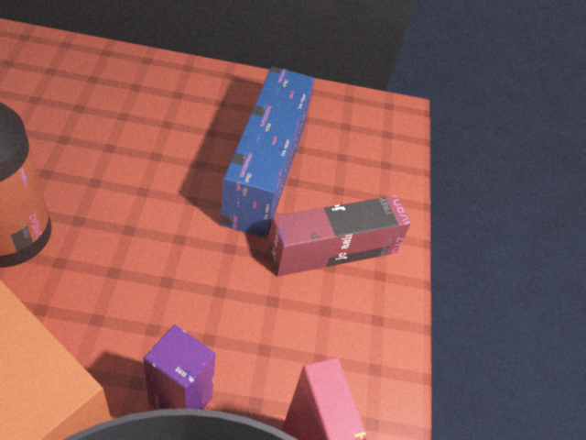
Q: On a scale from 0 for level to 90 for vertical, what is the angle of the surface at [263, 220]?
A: 90°.
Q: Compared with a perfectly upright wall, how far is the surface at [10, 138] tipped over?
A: 32°.
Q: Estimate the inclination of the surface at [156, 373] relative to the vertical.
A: 1°.
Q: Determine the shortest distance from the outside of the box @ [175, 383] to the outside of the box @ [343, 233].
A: 10 cm.
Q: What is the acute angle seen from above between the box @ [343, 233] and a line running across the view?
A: 17°.
